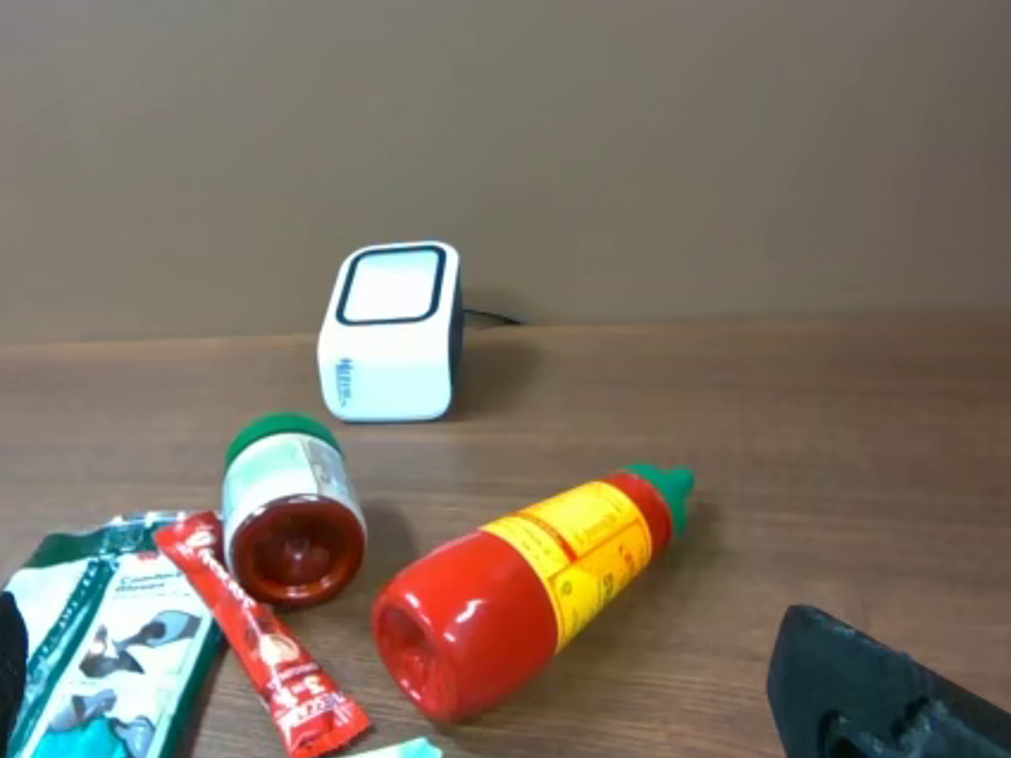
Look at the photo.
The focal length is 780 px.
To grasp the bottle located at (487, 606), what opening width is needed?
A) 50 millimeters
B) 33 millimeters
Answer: A
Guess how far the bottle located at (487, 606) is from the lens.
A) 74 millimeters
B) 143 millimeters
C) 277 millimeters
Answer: C
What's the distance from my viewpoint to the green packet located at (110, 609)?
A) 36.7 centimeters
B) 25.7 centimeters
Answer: A
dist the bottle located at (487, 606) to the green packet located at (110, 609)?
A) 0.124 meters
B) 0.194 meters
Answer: B
